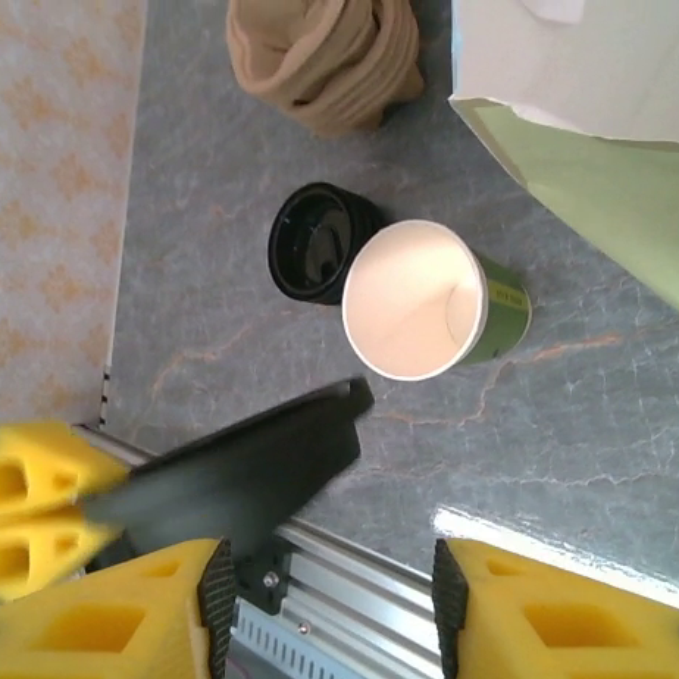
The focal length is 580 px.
Input: Reading across the image the way English is read, which one comes earlier, the olive cup or the loose lid?
Output: The loose lid
Input: Coming at the olive cup from the side opposite the loose lid: is that the right or left in the camera image?
Output: Right
